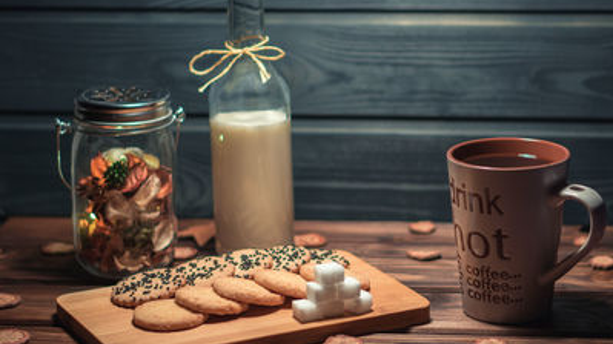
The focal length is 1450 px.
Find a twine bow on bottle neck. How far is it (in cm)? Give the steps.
Pixel: (235, 57)
Opposite edges: (189, 69), (283, 51)
Size in pixels = sqrt((283 - 189)^2 + (69 - 51)^2) = 96 px
Real size ≈ 7.1 cm
Distance from the camera = focal length * real size / size in pixels = 1450 * 7.1 / 96 = 107.2 cm
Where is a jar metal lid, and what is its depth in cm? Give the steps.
Pixel: (123, 108)
Opposite edges: (76, 106), (169, 108)
Size in pixels = sqrt((169 - 76)^2 + (108 - 106)^2) = 93 px
Real size ≈ 6.7 cm
Distance from the camera = focal length * real size / size in pixels = 1450 * 6.7 / 93 = 104.5 cm
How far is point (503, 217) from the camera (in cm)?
95.2
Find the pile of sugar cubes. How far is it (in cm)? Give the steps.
Pixel: (331, 295)
Opposite edges: (292, 304), (366, 291)
Size in pixels = sqrt((366 - 292)^2 + (304 - 291)^2) = 75 px
Real size ≈ 5.0 cm
Distance from the camera = focal length * real size / size in pixels = 1450 * 5.0 / 75 = 96.7 cm
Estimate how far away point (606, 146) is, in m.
1.224
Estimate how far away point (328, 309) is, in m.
0.966
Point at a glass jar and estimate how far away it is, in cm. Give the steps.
Pixel: (122, 178)
Opposite edges: (122, 88), (122, 275)
Size in pixels = 275 - 88 = 187 px
Real size ≈ 13.6 cm
Distance from the camera = focal length * real size / size in pixels = 1450 * 13.6 / 187 = 105.5 cm
